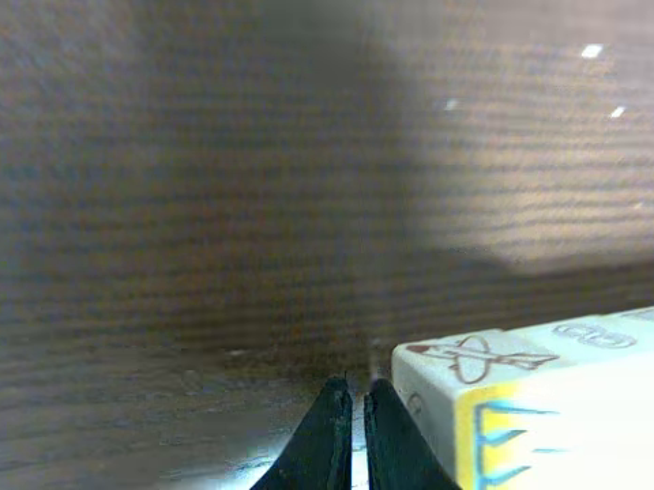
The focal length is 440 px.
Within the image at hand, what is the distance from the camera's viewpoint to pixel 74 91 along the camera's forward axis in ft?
0.281

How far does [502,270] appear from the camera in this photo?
109 mm

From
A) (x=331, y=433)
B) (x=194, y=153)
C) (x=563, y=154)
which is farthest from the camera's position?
(x=563, y=154)

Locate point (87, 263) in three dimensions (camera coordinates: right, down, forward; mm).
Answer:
(-46, 4, 88)

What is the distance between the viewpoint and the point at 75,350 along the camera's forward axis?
0.089 m

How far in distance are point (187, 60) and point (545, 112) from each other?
86 mm

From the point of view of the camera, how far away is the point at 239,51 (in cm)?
9.2

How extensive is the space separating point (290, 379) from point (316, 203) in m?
0.039

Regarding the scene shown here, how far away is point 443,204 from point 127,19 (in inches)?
2.99

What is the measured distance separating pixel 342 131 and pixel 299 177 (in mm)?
14

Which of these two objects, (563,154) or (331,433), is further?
(563,154)

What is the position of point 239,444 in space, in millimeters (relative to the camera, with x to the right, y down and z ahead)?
(-19, 43, 97)

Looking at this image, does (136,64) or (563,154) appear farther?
(563,154)

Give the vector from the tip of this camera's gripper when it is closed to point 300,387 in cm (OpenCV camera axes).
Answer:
(-1.2, -0.2, 0.4)

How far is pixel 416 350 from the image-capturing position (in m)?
0.098

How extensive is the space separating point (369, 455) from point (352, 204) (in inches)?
2.04

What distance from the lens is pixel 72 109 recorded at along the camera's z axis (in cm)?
8.6

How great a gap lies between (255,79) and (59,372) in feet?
0.228

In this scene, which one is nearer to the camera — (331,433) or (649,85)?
(331,433)

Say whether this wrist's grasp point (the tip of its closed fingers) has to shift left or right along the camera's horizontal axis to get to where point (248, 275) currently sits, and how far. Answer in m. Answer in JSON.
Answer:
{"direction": "left", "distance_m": 0.023}

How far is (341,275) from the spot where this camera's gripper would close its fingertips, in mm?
28

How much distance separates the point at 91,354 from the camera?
0.089m

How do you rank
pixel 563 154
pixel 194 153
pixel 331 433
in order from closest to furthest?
1. pixel 331 433
2. pixel 194 153
3. pixel 563 154

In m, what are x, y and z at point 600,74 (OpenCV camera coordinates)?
(0.073, -0.046, 0.112)

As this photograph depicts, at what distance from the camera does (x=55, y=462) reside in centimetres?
8.9

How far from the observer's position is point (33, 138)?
8.5 cm

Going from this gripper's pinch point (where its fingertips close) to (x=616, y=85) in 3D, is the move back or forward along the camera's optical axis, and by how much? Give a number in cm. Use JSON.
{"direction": "forward", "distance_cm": 1.9}
